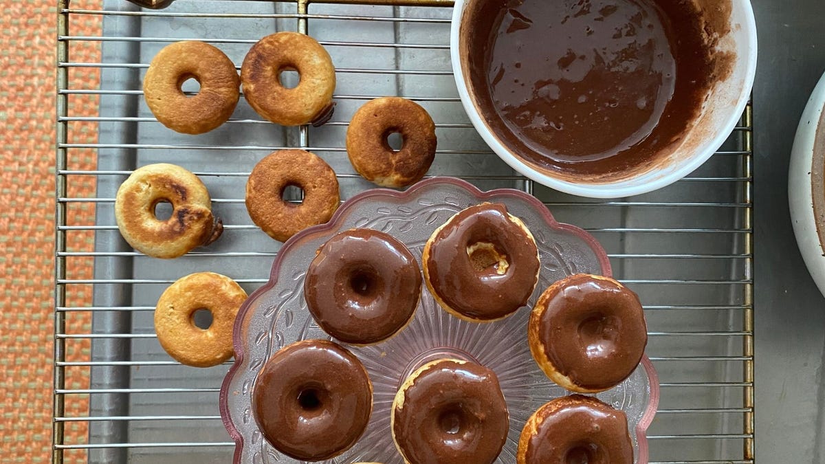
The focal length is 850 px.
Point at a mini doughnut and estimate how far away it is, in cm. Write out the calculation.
Location: (312, 399)
Endpoints: (282, 452), (342, 348)
Size in pixels = sqrt((342 - 282)**2 + (452 - 348)**2) = 120 px
Real size ~ 6.2 cm
Distance = focal length * real size / size in pixels = 850 * 6.2 / 120 = 43.9 cm
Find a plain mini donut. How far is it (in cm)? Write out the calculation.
Location: (181, 218)
Endpoints: (117, 191), (219, 234)
Size in pixels = sqrt((219 - 117)**2 + (234 - 191)**2) = 111 px
Real size ~ 6.5 cm
Distance = focal length * real size / size in pixels = 850 * 6.5 / 111 = 49.8 cm
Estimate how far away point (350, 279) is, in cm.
44.9
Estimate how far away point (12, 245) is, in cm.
57.1
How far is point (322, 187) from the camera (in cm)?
49.9
